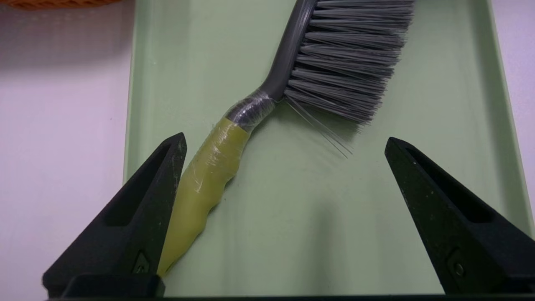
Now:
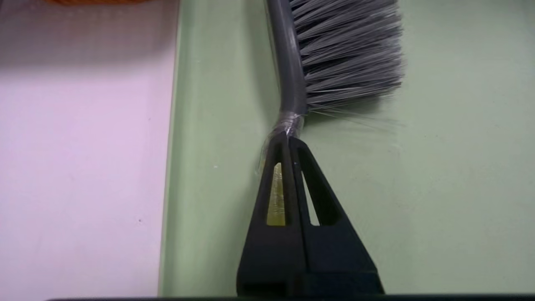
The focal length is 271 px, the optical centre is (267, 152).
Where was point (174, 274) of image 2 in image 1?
hidden
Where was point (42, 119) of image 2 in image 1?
[11, 121]
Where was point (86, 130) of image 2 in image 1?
[53, 130]
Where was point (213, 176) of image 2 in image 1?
hidden
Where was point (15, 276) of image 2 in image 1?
out of view
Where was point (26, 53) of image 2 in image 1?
out of view
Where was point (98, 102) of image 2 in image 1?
[63, 104]
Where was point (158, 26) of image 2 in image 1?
[117, 29]
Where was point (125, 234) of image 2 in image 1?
hidden
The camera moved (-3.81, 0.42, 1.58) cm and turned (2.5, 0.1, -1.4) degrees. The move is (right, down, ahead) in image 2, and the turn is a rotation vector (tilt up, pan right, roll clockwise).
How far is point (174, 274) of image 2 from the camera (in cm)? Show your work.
Same point in image 1: hidden, so can't triangulate
Depth by eye ≈ 17.1 cm
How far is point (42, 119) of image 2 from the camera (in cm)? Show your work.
Same point in image 1: (11, 121)
Lens distortion: small
Corrected for the turn = (11, 121) rotated by (-2.5, -0.1, 1.4) degrees = (12, 127)
Parallax in x = 12 − 42 = -30 px
Pixels from centre = 12 − 267 = -255 px
Depth = (focal length × move right − pixels from centre × move ahead) / parallax = (271 × (-3.81) − (-255) × 1.58) / (-30) = (-1032.51 − (-402.9)) / (-30) = -629.61 / (-30) = 21.0 cm
